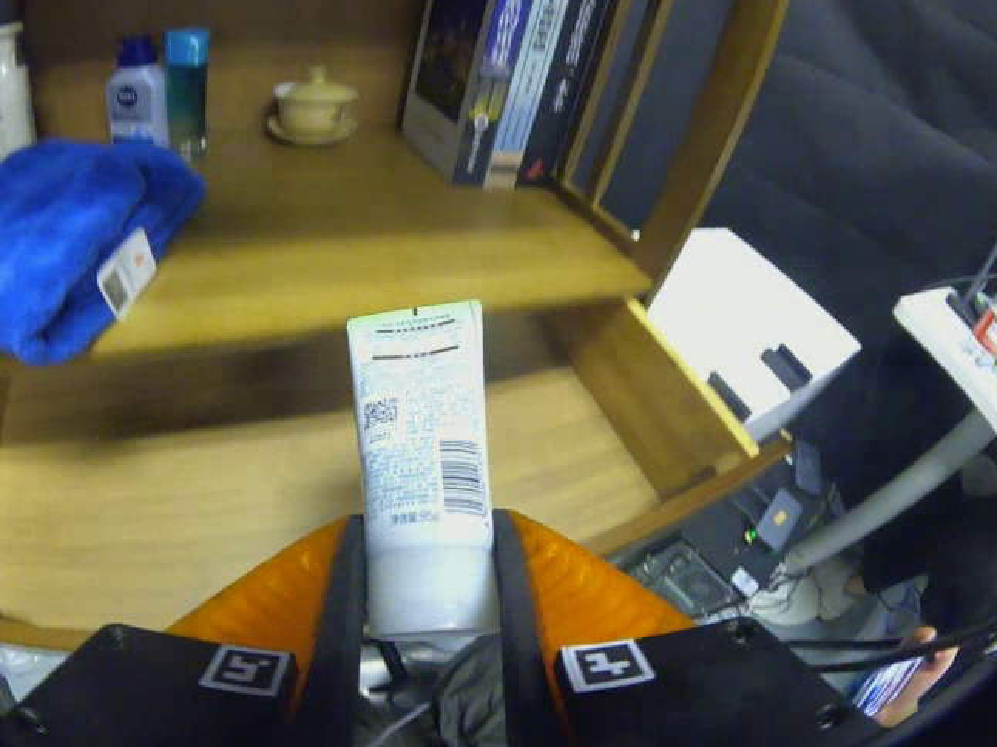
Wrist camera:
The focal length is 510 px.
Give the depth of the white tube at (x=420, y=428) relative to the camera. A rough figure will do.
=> Around 0.14 metres.
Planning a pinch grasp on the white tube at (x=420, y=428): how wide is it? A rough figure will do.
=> Around 0.03 metres.
